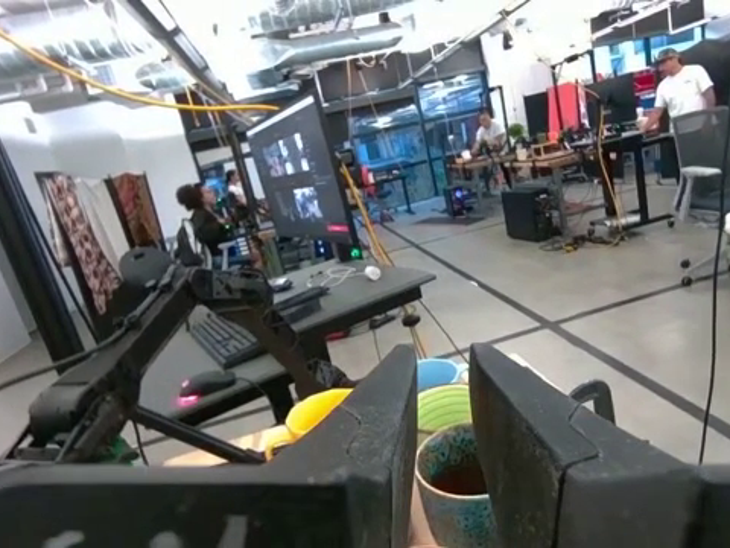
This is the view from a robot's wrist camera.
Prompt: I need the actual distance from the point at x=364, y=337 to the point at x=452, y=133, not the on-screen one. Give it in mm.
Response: 3451

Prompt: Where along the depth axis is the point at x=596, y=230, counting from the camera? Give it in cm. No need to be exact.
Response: 467

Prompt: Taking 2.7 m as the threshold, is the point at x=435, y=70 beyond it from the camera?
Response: yes

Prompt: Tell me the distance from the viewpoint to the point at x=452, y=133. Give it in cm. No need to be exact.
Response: 596

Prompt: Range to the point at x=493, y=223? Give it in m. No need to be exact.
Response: 6.04

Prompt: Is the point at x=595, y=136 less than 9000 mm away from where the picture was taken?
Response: yes

